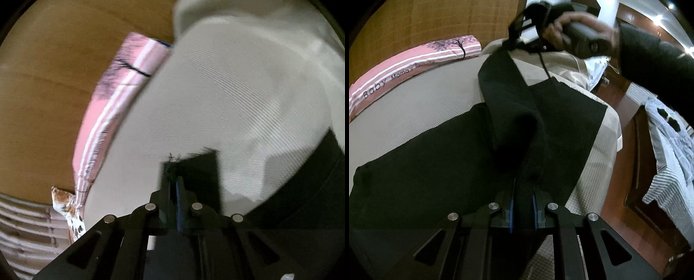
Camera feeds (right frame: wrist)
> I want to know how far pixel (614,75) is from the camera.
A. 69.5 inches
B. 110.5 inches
B. 110.5 inches
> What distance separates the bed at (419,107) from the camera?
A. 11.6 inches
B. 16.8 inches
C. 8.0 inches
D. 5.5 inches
C. 8.0 inches
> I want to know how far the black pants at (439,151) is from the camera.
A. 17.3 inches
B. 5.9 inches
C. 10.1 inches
B. 5.9 inches
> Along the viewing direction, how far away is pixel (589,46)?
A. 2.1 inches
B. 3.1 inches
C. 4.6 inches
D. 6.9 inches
C. 4.6 inches
